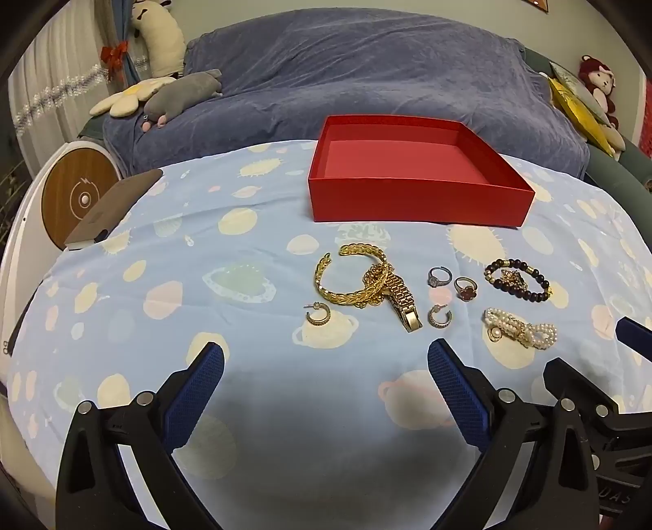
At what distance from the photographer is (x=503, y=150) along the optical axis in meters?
0.68

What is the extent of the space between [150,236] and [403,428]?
1.099 ft

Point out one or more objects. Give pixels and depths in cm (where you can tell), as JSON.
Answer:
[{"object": "round wooden disc", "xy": [78, 196]}, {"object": "pearl bracelet", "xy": [522, 332]}, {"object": "brown phone-like slab", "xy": [114, 208], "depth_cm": 31.3}, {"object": "gold watch band", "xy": [399, 294]}, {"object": "blue-covered sofa", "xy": [367, 82], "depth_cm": 83.4}, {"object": "empty red box", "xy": [420, 204], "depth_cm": 22.4}]

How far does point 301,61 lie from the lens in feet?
2.85

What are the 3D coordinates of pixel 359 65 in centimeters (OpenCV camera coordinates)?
(14.5, -94.6, 84.6)

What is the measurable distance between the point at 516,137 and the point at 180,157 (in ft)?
4.26

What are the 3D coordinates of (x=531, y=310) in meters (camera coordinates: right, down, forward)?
(0.176, 0.032, 0.165)

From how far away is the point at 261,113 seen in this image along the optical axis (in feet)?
2.39

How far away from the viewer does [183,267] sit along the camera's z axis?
22.4 centimetres

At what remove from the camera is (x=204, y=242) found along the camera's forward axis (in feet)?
0.81

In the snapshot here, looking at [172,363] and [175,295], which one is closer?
[172,363]

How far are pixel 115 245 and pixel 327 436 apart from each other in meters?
0.35

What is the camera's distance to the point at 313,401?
14.0cm

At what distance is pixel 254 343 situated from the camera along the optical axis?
0.17 meters

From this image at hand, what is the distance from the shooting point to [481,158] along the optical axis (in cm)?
29.6

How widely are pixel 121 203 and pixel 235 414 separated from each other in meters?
0.42

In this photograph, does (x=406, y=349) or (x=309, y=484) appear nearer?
(x=309, y=484)

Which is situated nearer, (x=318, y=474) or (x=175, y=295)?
(x=318, y=474)
